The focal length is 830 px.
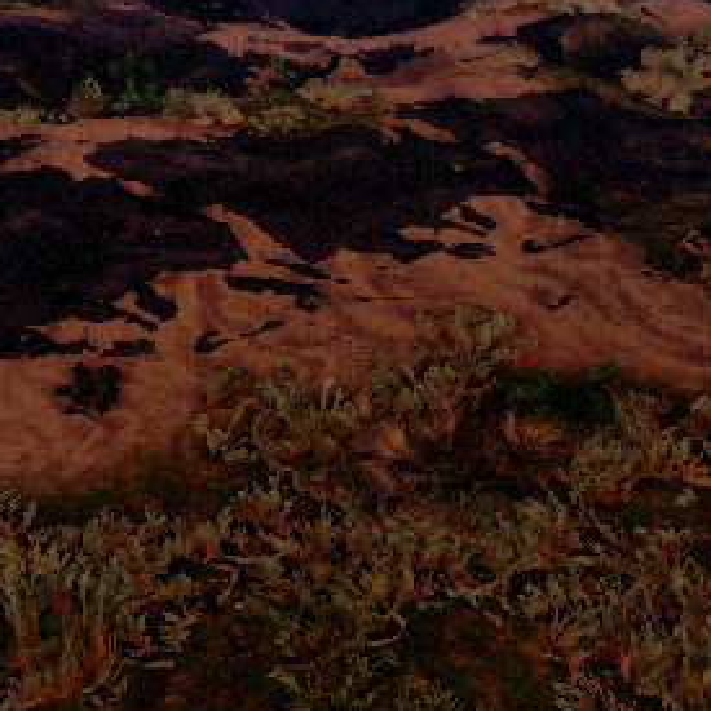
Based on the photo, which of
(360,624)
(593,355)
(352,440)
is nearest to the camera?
(360,624)

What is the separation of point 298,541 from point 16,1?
884cm

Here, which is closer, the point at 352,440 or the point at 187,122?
the point at 352,440

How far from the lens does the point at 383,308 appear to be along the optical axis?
6097 mm

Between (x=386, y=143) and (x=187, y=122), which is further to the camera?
(x=386, y=143)

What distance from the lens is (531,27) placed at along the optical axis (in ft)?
34.5

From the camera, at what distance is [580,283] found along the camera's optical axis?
668 cm

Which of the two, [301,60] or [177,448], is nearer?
[177,448]

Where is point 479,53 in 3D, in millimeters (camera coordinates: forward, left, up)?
(10062, -1417, 3636)

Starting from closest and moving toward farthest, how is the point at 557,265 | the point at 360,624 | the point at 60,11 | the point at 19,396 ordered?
1. the point at 360,624
2. the point at 19,396
3. the point at 557,265
4. the point at 60,11

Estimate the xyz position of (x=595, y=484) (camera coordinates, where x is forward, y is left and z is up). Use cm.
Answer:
(418, -111, -61)

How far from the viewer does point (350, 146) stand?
25.0 feet

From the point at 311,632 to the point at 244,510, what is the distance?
976 millimetres

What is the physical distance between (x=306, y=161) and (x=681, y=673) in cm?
536

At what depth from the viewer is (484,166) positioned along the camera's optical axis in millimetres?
7906

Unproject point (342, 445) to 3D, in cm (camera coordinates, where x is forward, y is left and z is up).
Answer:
(442, 10, -47)

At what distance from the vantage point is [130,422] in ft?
15.6

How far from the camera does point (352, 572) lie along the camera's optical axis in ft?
11.6

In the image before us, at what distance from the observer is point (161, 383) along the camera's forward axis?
513cm

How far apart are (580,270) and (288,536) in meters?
3.89

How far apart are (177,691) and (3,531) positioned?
144cm

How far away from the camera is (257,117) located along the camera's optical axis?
7.58m

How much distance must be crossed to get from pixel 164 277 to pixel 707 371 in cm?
370
